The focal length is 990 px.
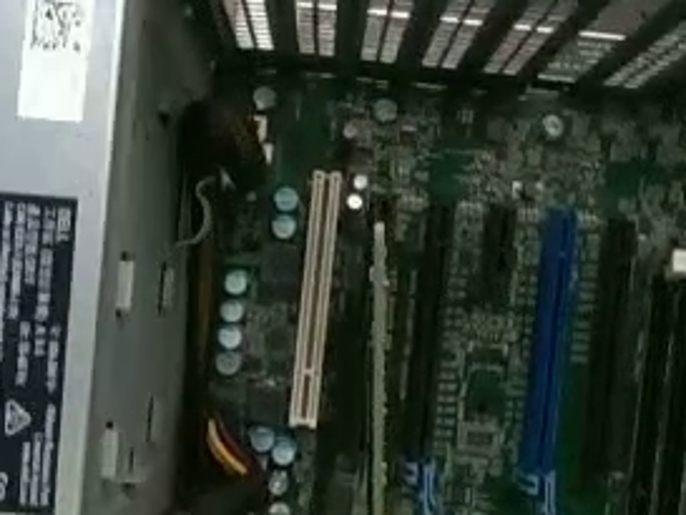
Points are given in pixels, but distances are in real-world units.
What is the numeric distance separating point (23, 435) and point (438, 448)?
180 millimetres

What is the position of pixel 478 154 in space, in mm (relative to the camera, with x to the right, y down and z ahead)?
(47, -36, 351)

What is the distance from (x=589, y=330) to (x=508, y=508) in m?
0.069

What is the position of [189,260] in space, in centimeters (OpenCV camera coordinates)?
(-5.2, 0.1, 33.4)

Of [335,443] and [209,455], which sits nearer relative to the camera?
[209,455]

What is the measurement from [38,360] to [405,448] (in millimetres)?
173

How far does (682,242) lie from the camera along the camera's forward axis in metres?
0.350

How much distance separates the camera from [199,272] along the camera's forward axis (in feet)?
1.096

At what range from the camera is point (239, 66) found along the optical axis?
13.82 inches

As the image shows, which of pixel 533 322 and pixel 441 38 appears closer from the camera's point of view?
pixel 441 38

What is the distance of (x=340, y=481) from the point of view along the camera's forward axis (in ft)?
1.130

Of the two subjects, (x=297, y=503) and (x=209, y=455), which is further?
(x=297, y=503)

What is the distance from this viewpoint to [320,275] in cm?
33.4

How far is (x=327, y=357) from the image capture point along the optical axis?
0.336 m

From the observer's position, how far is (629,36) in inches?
11.21

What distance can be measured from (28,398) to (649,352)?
227 millimetres

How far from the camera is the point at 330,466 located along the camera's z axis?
34.0cm

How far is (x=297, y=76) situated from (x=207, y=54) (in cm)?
3.8

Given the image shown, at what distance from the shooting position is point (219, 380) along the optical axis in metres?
0.344

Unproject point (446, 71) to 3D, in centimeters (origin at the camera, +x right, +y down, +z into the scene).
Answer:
(3.5, -6.2, 34.1)
